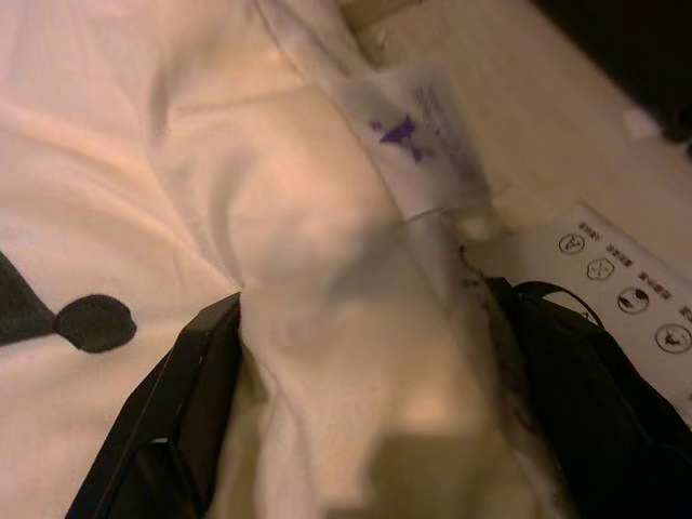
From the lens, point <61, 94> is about 13 cm away.
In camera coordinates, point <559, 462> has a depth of 8 cm.
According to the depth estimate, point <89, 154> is 13 cm from the camera.
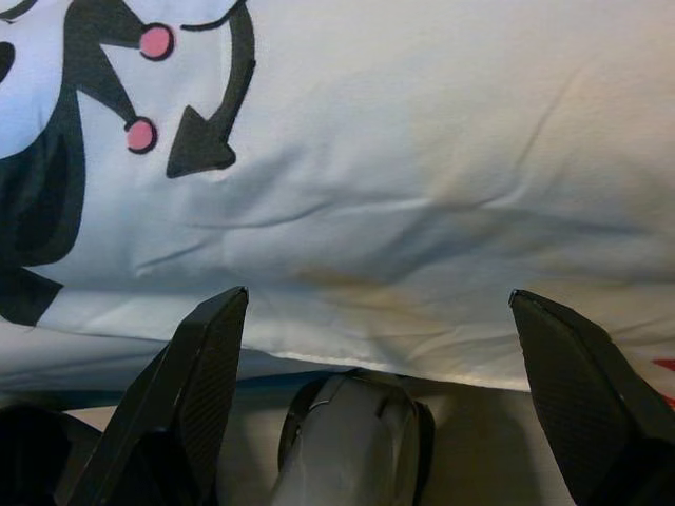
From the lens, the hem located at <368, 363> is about 20 cm away.
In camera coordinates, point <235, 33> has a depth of 13 cm.
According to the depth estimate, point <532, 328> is 10 cm from the camera.
